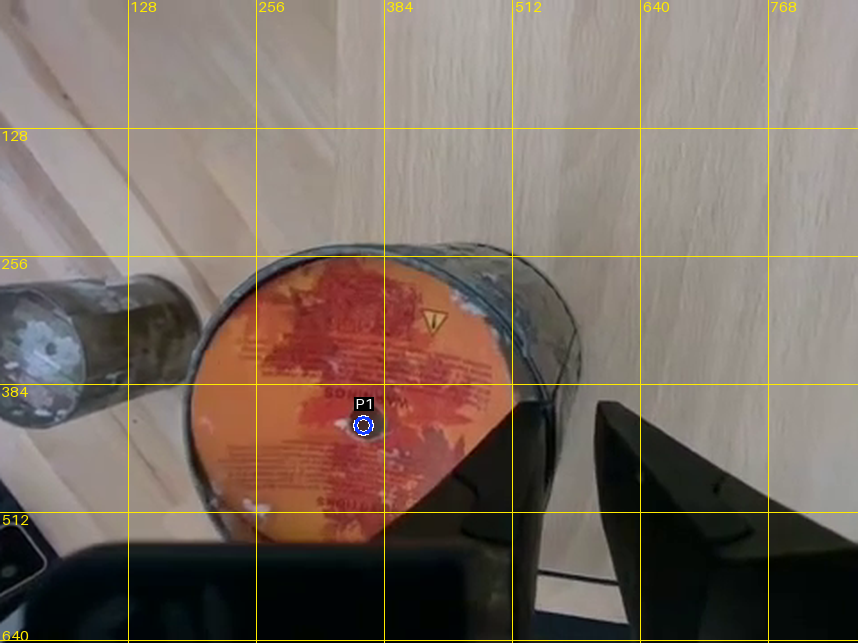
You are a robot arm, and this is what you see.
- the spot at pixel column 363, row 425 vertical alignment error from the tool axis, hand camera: down: 0.5 cm
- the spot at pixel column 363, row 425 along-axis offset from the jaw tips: 0.8 cm
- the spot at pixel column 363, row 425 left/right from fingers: left: 4.0 cm
